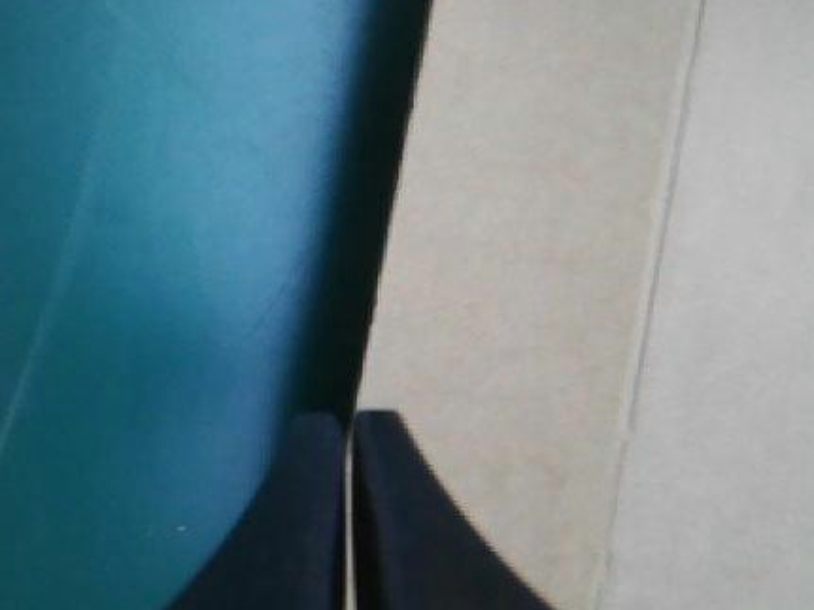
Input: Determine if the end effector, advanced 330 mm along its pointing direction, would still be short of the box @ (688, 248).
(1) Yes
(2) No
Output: 2
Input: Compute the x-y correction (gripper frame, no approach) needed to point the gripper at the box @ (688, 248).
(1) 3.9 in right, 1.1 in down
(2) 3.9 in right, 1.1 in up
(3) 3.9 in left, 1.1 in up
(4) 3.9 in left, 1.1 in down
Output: 1
